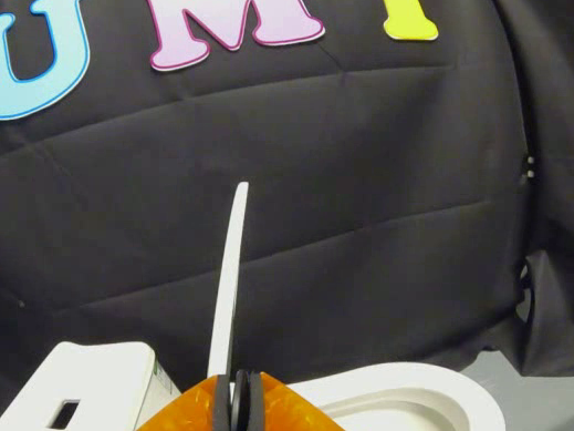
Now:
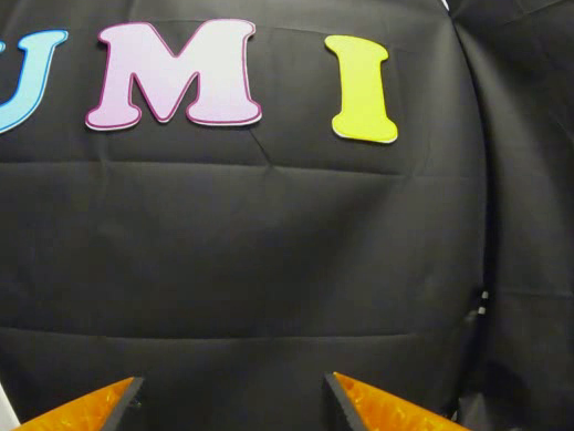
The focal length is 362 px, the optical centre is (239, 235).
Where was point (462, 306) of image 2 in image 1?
[517, 171]
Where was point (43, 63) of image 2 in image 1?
[74, 20]
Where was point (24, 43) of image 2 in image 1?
[38, 7]
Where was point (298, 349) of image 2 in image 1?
[404, 230]
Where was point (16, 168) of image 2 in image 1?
[94, 130]
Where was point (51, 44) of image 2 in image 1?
[72, 0]
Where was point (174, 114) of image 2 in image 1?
[242, 40]
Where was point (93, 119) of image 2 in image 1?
[159, 60]
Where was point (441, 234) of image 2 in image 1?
[490, 114]
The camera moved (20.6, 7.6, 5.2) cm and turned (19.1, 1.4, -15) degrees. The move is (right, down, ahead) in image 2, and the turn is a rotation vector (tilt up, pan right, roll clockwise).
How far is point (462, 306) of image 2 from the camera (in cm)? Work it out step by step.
Match in image 1: (517, 171)
Lens distortion: too large to triangulate
Depth ≈ 73.2 cm
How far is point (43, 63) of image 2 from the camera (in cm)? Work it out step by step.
Match in image 1: (74, 20)
Lens distortion: too large to triangulate
Depth ≈ 65.6 cm
